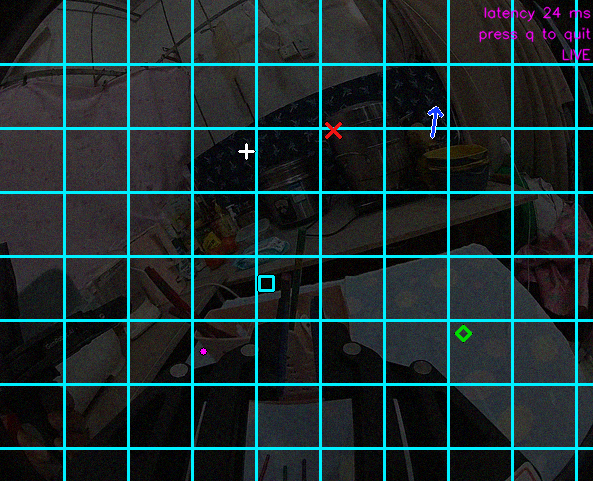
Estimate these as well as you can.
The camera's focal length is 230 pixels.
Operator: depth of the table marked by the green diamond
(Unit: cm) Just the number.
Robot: 26
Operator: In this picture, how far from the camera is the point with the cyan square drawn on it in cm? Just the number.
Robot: 70
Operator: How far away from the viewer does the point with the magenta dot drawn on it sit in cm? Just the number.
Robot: 43
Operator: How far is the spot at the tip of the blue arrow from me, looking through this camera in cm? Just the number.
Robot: 75
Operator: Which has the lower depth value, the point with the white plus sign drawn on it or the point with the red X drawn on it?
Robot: point with the red X drawn on it
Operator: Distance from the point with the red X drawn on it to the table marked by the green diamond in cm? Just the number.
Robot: 71
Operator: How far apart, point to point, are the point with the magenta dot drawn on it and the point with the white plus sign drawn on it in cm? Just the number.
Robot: 100
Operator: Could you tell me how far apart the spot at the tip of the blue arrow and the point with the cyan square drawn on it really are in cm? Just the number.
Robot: 103
